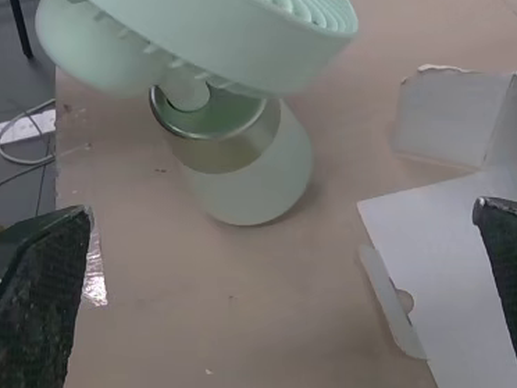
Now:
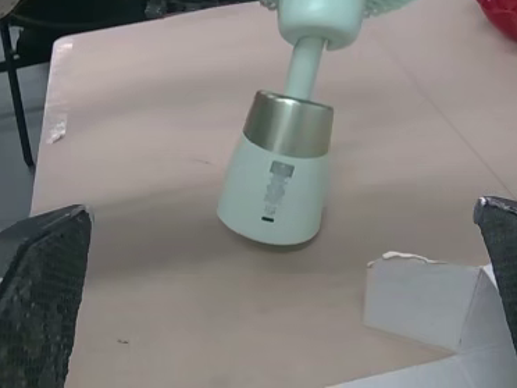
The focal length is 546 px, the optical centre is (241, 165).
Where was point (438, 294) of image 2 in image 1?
[469, 107]
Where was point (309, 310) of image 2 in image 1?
[339, 139]
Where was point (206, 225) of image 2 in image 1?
hidden
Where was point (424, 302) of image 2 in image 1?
[454, 118]
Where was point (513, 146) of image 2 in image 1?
out of view
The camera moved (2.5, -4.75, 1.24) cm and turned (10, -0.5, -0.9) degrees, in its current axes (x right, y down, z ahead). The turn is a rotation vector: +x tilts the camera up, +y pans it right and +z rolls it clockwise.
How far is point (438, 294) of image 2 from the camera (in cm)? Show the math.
Same point in image 1: (469, 107)
Lens distortion: small
Corrected for the turn = (469, 107) rotated by (-10, 0.5, 0.9) degrees = (474, 206)
Parallax in y = 206 - 294 = -88 px
Pixels from centre = 206 - 165 = 41 px
Depth = (focal length * move down - pixels from centre * move ahead) / parallax = (546 * (-4.75) - 41 * 1.24) / (-88) = (-2593.5 - 50.84) / (-88) = -2644.34 / (-88) = 30.0 cm
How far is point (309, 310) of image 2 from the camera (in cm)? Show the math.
Same point in image 1: (339, 139)
Lens distortion: small
Corrected for the turn = (339, 139) rotated by (-10, 0.5, 0.9) degrees = (344, 236)
Parallax in y = 236 - 310 = -74 px
Pixels from centre = 236 - 165 = 71 px
Depth = (focal length * move down - pixels from centre * move ahead) / parallax = (546 * (-4.75) - 71 * 1.24) / (-74) = (-2593.5 - 88.04) / (-74) = -2681.54 / (-74) = 36.2 cm
